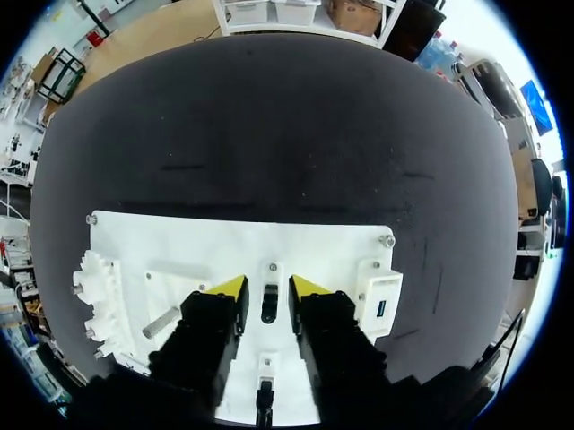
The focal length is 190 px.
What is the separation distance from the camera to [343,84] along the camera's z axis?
147 millimetres

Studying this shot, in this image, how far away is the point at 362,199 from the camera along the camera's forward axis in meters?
0.139

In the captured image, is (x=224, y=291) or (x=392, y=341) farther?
(x=392, y=341)

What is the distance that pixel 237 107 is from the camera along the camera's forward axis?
14.5 cm

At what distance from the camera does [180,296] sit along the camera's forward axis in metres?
0.120

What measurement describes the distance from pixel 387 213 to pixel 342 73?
0.144 m

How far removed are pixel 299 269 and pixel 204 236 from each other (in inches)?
2.79

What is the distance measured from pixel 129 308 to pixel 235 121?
20.3cm

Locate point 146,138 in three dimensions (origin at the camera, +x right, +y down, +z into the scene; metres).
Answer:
(-0.127, -0.070, 0.144)

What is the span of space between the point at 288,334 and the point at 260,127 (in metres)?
0.166

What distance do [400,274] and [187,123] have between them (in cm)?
21.0

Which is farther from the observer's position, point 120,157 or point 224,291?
point 120,157

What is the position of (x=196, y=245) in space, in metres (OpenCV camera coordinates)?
(-0.058, 0.027, 0.129)

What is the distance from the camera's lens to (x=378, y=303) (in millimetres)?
104

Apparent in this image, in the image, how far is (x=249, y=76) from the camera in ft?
0.485

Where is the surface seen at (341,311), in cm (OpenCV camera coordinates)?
(2.9, 4.6, 7.3)

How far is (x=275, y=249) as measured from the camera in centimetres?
12.8

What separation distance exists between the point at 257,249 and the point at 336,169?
0.084 meters

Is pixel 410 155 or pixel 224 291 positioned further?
pixel 410 155

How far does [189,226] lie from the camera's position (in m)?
0.130

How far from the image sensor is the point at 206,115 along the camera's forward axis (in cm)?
14.5
